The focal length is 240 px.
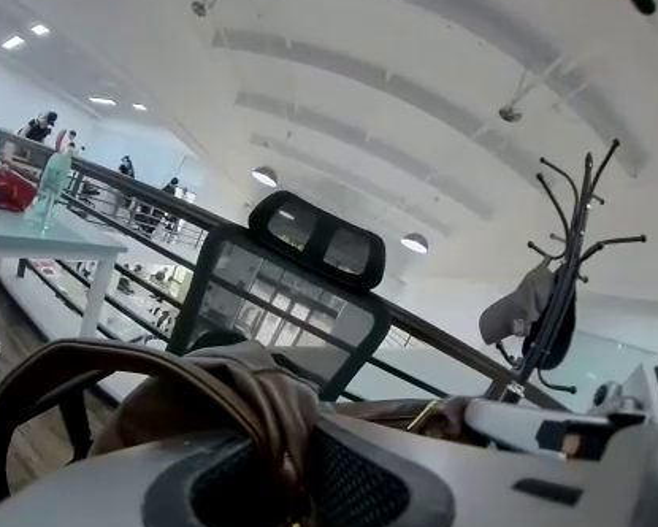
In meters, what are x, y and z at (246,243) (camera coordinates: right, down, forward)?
(-0.204, -0.053, 0.572)

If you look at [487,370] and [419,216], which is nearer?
[487,370]

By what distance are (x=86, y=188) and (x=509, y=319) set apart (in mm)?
6985

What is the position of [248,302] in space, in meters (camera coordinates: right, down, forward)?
(-0.193, 0.092, 0.544)

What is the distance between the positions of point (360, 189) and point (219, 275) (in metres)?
4.939

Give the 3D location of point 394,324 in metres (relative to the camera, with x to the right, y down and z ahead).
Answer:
(0.243, 0.220, 0.862)

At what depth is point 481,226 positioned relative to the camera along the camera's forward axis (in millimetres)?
4352

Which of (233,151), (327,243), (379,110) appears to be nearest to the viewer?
(327,243)

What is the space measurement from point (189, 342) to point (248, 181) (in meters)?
5.600

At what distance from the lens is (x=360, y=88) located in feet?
10.199

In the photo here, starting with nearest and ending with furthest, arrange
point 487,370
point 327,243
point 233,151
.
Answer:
point 327,243
point 487,370
point 233,151

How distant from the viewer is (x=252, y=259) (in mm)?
569

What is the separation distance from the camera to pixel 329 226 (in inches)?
25.16

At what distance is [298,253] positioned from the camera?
59.9 centimetres

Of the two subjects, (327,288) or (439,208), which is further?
(439,208)

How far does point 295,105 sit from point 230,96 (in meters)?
1.290

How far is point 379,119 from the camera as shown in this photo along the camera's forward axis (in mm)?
3548

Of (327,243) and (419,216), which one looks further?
(419,216)

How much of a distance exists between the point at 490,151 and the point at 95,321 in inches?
171.46

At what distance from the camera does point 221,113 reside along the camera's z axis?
3975mm

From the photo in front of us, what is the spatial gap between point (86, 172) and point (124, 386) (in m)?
1.126

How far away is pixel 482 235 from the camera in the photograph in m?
4.442

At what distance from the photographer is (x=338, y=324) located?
579mm
